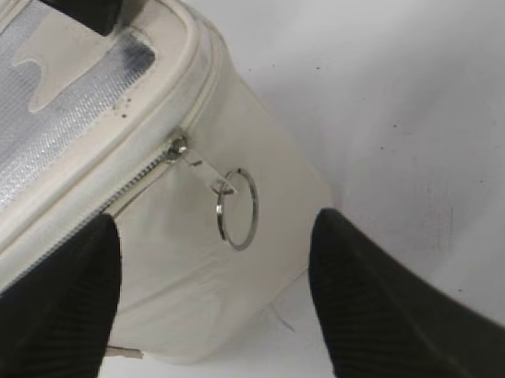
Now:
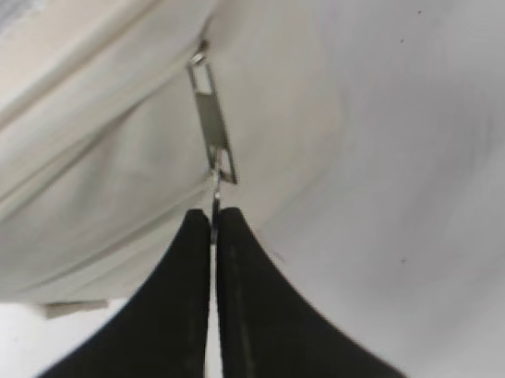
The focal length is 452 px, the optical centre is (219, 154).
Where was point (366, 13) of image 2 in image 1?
[342, 119]
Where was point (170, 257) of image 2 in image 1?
on the gripper
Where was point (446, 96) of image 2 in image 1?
[409, 182]
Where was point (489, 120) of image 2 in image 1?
[446, 200]
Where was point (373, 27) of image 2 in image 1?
[348, 130]
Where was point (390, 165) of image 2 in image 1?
hidden
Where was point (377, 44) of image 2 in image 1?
[352, 143]
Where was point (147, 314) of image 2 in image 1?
on the gripper
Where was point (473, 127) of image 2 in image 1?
[433, 207]
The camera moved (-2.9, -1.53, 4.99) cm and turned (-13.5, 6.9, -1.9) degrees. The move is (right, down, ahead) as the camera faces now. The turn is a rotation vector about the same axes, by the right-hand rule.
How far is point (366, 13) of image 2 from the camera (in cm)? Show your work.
Match in image 1: (342, 119)
Lens distortion: small
Corrected for the turn = (342, 119) rotated by (13.5, -6.9, 1.9) degrees = (292, 13)
Parallax in x = 292 − 366 = -74 px
Pixels from centre = 292 − 219 = 73 px
Depth = (focal length × move right − pixels from centre × move ahead) ÷ parallax = (452 × (-2.9) − 73 × 4.99) ÷ (-74) = (-1310.8 − 364.27) ÷ (-74) = -1675.07 ÷ (-74) = 22.6 cm
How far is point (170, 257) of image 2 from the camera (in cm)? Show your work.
Match in image 1: it moves with the camera, so can't triangulate
Depth by eye ≈ 9.3 cm
